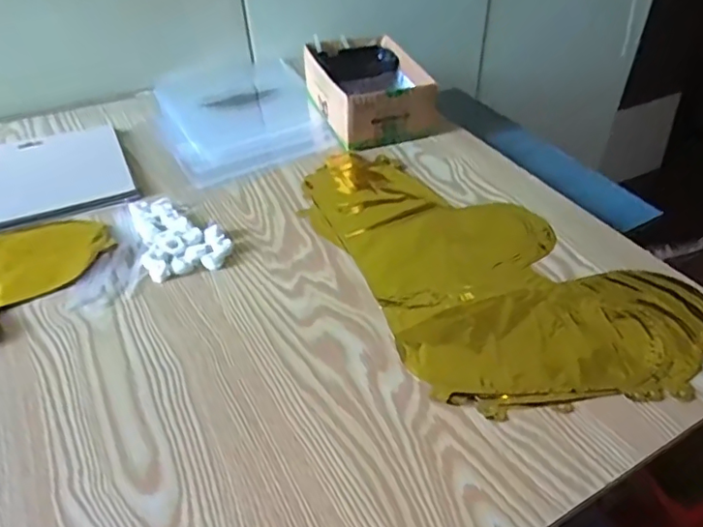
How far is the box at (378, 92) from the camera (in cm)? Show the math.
Endpoints: (306, 86), (438, 86)
True span: about 17.8 cm
Span in pixels = 438 - 306 = 132 px
Focal length: about 550 px
Distance = focal length * true span / span in pixels = 550 * 17.8 / 132 = 74.2 cm
